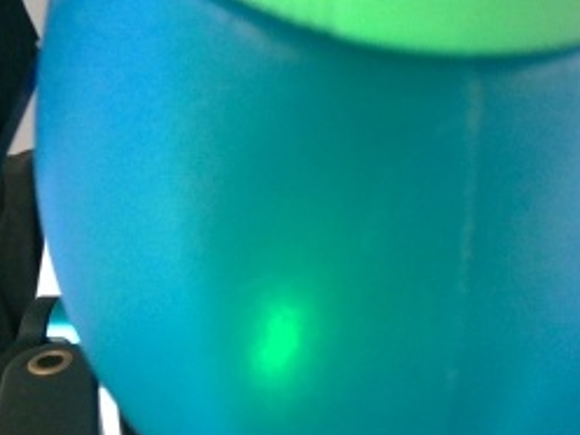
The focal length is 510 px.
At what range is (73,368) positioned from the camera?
0.248 feet

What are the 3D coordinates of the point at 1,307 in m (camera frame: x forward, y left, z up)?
(0.329, 0.199, -0.062)

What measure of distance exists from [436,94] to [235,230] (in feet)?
0.075

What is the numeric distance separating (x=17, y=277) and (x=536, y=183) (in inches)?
14.38

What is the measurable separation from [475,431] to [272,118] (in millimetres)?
41

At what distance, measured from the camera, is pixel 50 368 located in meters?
0.075

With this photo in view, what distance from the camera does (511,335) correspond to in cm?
5.4

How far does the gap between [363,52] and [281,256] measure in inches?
0.81

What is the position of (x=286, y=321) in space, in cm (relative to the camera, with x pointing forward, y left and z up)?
(5.2, 0.0, -1.1)

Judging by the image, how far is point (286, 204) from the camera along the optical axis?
5.0cm

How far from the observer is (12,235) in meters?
0.356

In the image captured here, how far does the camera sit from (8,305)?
33.2 cm

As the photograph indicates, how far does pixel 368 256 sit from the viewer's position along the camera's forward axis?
0.051 metres

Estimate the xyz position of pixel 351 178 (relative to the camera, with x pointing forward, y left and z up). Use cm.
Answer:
(5.0, -0.6, 0.4)

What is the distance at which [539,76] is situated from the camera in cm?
4.9

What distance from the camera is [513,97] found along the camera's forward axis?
0.049 m
